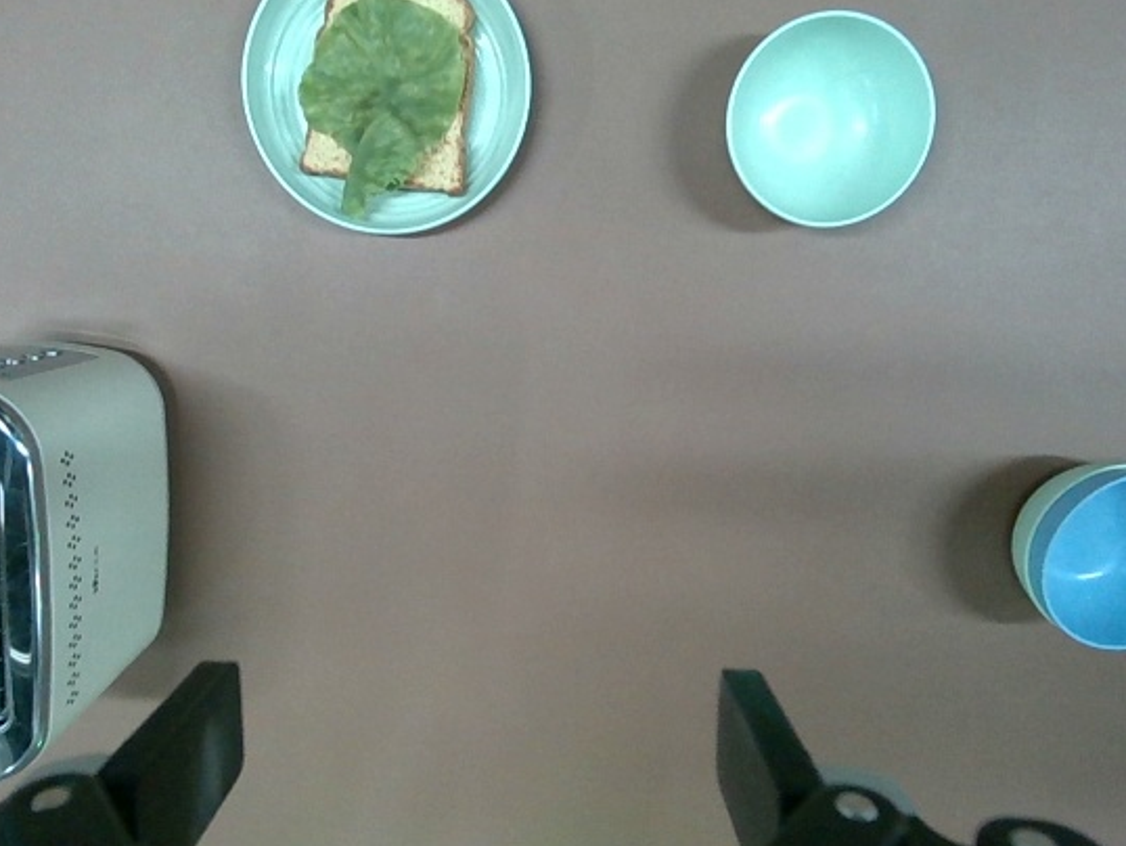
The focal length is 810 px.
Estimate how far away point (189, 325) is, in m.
0.614
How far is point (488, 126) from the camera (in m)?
0.573
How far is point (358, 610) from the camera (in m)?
0.654
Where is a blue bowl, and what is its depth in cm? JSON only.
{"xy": [1124, 562], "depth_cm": 60.6}
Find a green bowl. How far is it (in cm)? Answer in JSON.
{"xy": [1026, 535], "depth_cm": 58.6}
